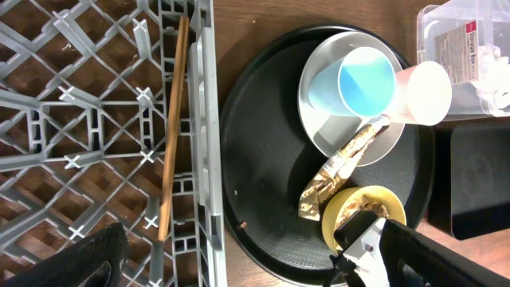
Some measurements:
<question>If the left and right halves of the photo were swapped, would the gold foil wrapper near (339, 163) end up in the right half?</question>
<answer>no</answer>
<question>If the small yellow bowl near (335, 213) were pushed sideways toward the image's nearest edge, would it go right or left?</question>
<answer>right</answer>
